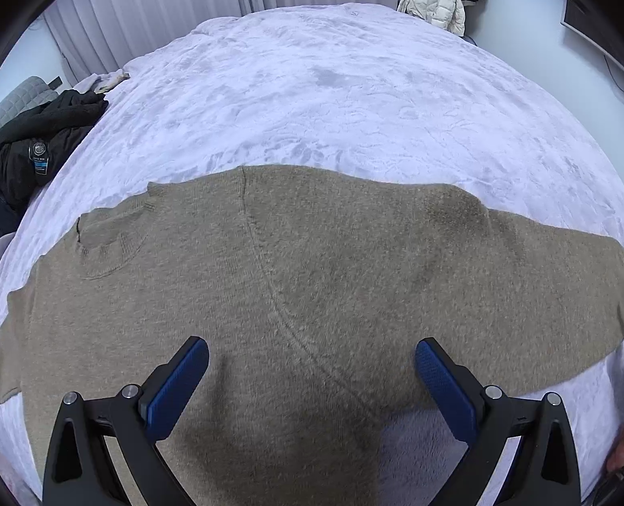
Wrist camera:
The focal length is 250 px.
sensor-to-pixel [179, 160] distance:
22.7 cm
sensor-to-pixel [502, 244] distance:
13.8 cm
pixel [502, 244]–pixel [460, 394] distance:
12.5 cm
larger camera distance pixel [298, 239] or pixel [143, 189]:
pixel [143, 189]
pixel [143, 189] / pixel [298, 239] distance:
19.5 cm
